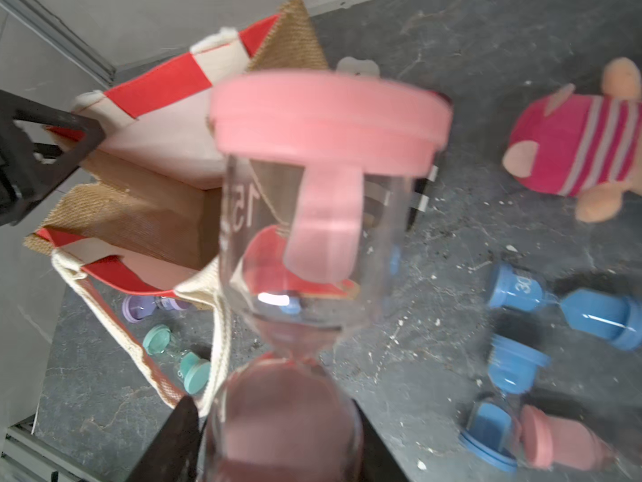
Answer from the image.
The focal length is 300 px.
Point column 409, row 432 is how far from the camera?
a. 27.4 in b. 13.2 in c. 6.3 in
b
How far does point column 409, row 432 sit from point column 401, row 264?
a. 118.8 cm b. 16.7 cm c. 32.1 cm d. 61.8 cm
b
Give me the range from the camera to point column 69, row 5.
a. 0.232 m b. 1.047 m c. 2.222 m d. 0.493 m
d
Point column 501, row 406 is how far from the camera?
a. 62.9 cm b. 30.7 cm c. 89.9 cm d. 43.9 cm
b
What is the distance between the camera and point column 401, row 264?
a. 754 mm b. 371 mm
b
